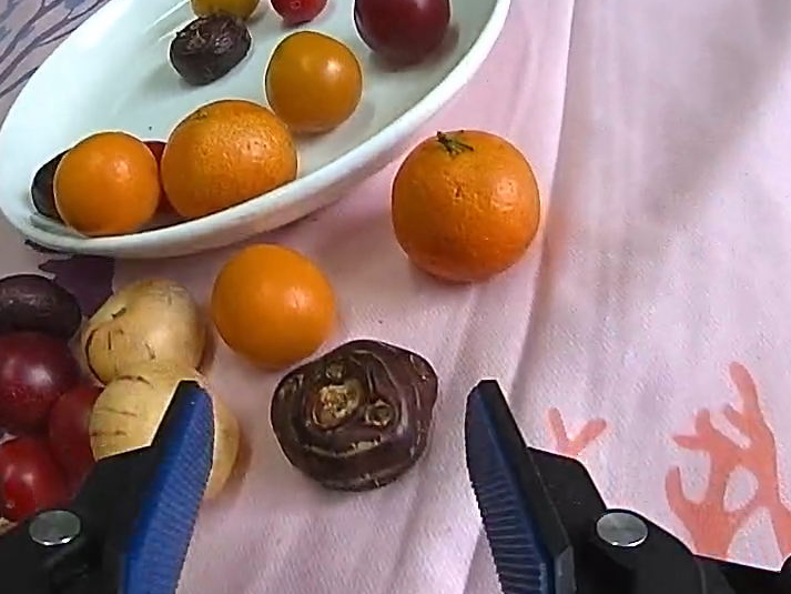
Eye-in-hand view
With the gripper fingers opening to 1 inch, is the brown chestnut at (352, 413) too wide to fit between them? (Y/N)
Y
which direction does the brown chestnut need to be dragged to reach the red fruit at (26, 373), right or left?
left
